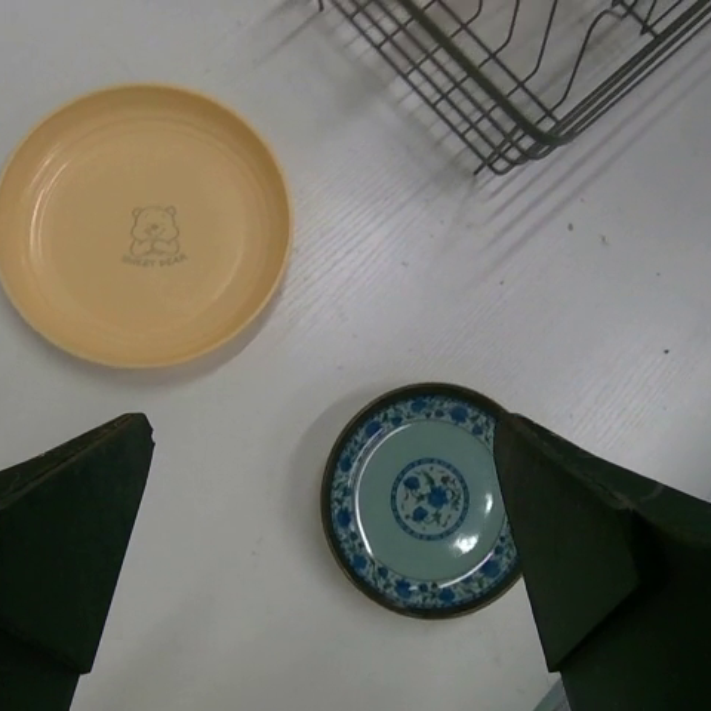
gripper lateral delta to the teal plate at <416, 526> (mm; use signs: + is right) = 57
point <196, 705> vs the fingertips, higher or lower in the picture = lower
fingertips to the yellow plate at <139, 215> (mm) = 316
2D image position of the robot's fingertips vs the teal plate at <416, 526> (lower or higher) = higher
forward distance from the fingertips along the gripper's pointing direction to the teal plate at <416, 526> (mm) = 76
